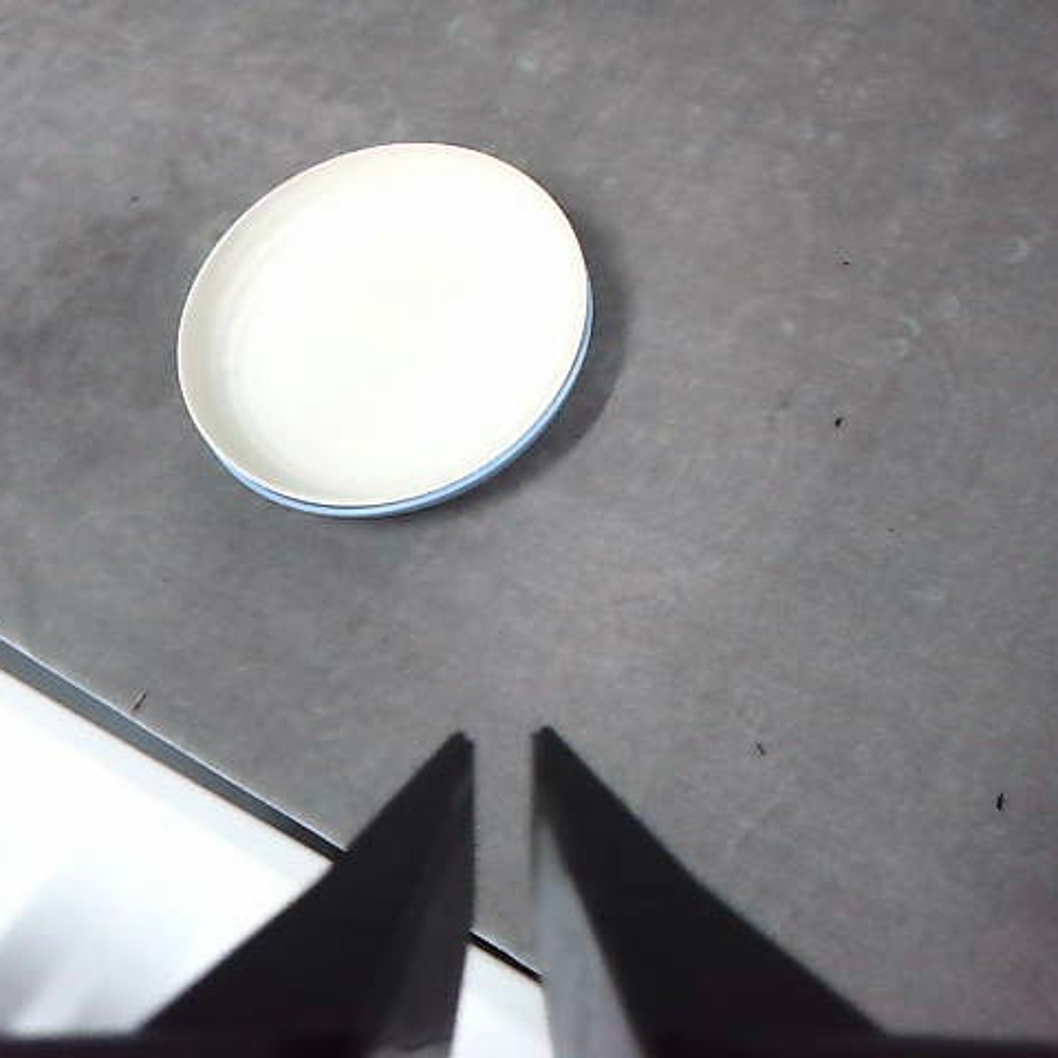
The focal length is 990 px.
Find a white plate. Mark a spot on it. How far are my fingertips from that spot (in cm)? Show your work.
Where the fingertips would meet: pixel (505, 764), depth ≈ 12.3 cm
White plate: pixel (384, 331), depth ≈ 49.9 cm
Ahead = object depth − fingertip depth = 49.9 − 12.3 = 37.6 cm
Right of the fingertips ≈ -5.8 cm
Down from the fingertips ≈ -12.7 cm
Distance = √(ahead² + right² + down²) = √(37.6² + (-5.8)² + (-12.7)²) = 40.1 cm
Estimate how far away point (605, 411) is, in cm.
46.1
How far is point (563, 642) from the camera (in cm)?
41.3
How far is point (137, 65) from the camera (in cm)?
66.7
